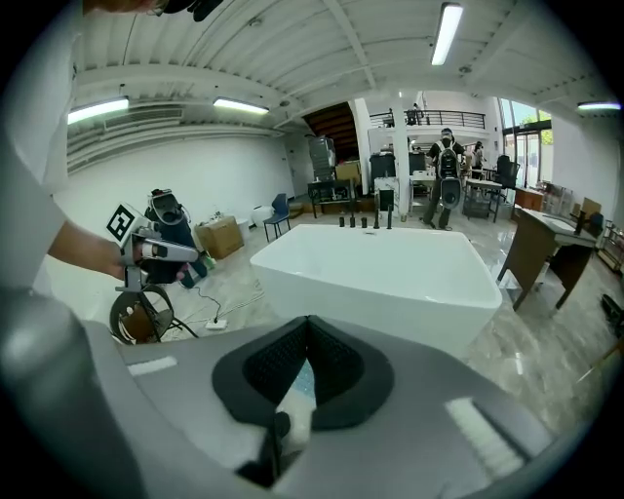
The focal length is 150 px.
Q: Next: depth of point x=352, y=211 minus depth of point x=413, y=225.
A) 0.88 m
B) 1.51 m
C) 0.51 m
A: A
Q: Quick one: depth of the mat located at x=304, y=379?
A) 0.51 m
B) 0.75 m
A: B
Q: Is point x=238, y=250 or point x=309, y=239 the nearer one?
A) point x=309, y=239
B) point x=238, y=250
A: A
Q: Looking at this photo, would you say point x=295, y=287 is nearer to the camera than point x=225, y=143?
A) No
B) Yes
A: B
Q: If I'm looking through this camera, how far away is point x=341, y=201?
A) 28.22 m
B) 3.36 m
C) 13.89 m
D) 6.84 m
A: B
